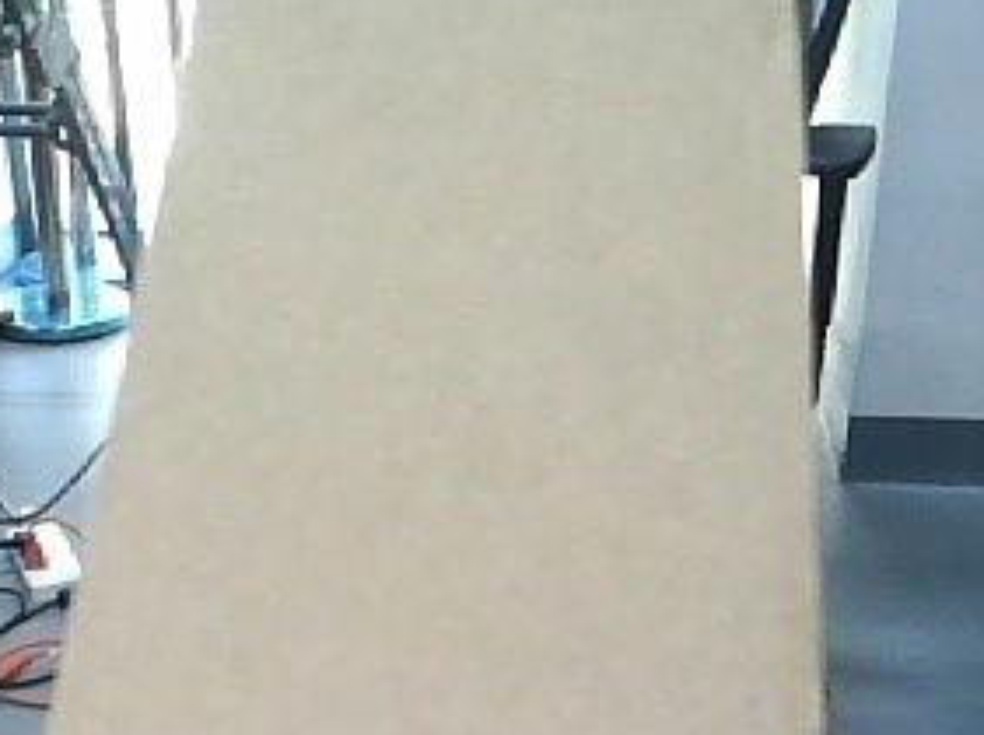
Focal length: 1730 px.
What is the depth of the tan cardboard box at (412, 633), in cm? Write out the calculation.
Physical size: about 4.3 cm
Endpoints: (75, 633), (821, 633)
Apparent size = 821 - 75 = 746 px
Depth = focal length * physical size / apparent size = 1730 * 4.3 / 746 = 10.0 cm
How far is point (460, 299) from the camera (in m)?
0.108
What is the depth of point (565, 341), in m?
0.107
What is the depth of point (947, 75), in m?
2.508
